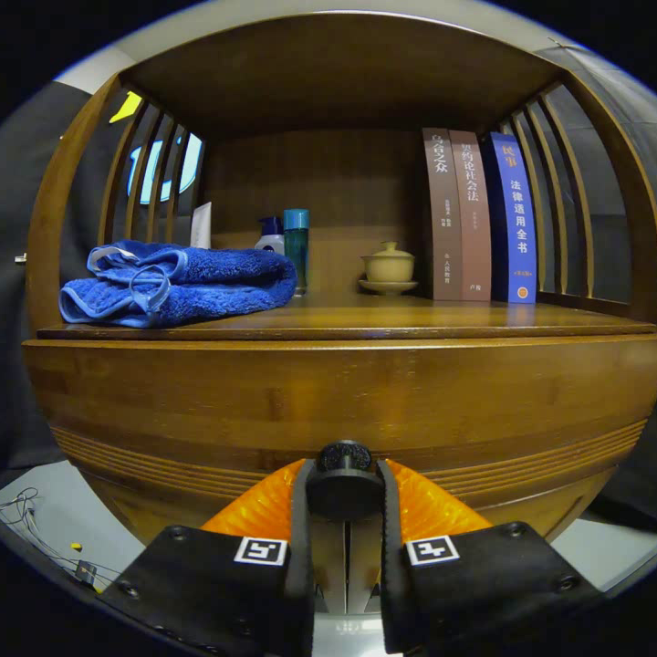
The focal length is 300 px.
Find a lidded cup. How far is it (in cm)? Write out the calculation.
Location: (387, 265)
Edges: (364, 269), (414, 267)
Apparent size = sqrt((414 - 364)**2 + (269 - 267)**2) = 50 px
True size ~ 6.8 cm
Depth = focal length * true size / apparent size = 300 * 6.8 / 50 = 40.8 cm
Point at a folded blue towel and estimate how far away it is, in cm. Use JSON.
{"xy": [178, 283], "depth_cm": 17.4}
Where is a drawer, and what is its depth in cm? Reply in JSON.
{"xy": [342, 411], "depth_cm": 15.3}
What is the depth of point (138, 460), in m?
0.15
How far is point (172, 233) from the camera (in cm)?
36.7
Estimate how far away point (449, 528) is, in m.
0.08
